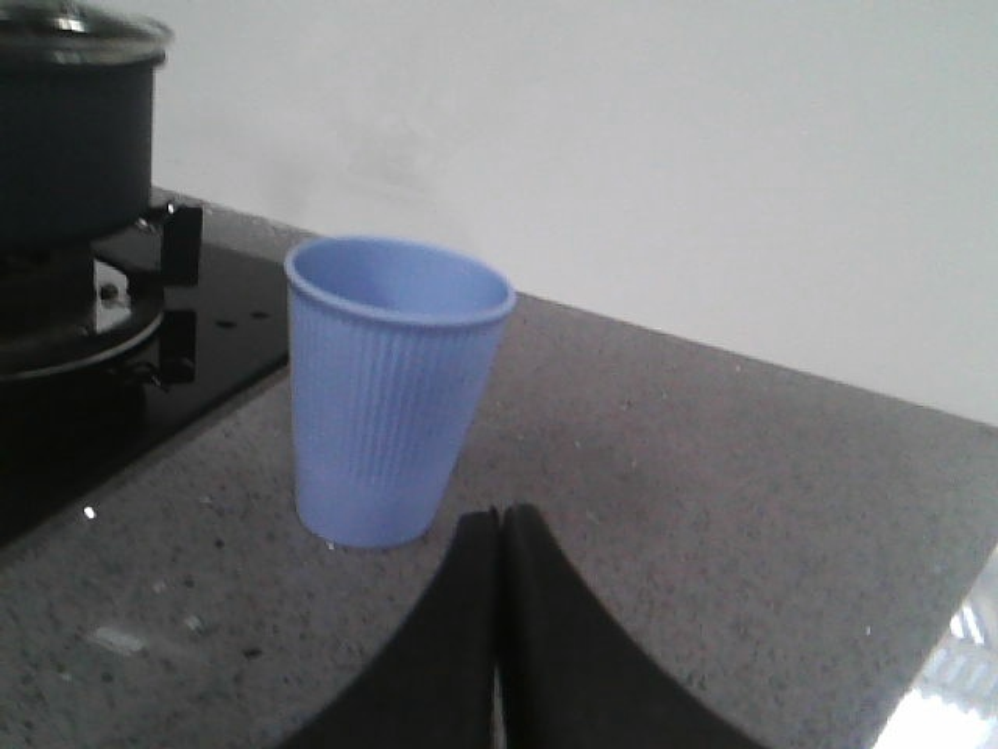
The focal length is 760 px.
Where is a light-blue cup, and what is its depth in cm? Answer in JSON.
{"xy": [396, 319], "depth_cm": 23.2}
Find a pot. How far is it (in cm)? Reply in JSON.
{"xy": [78, 63], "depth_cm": 30.6}
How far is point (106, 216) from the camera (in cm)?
34.8
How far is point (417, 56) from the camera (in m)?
0.54
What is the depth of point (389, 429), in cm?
25.6
